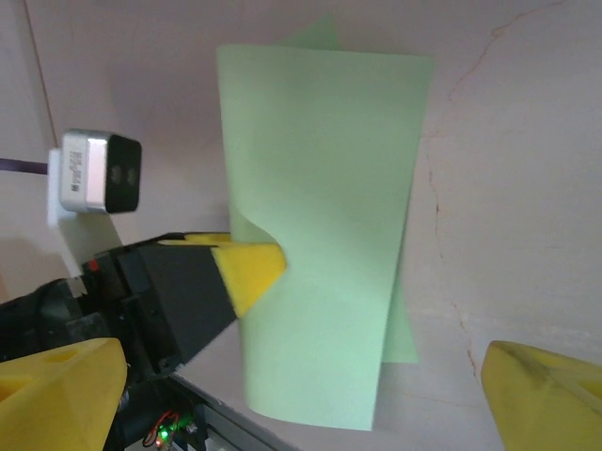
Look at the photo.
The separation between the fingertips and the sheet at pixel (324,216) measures 11 cm.
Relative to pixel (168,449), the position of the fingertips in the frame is higher.
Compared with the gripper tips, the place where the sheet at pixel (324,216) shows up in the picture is higher.
